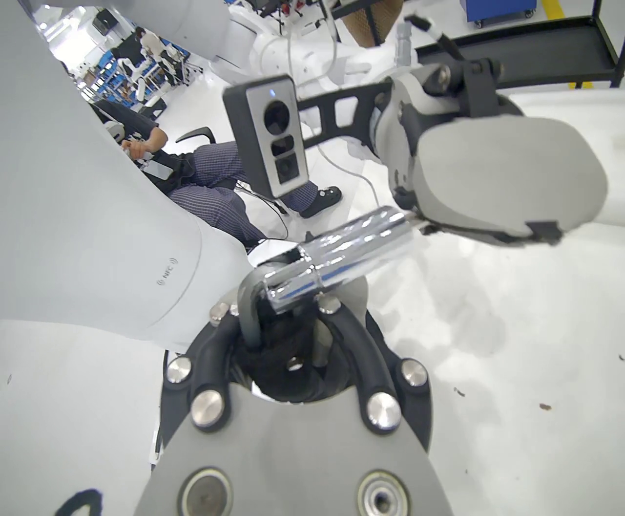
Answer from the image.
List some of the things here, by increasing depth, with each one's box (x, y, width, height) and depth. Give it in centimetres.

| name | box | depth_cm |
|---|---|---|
| brown woven basket | [341, 0, 63, 47] | 93.9 |
| black shoe | [242, 239, 24, 16] | 100.7 |
| black shoe | [300, 186, 42, 32] | 126.8 |

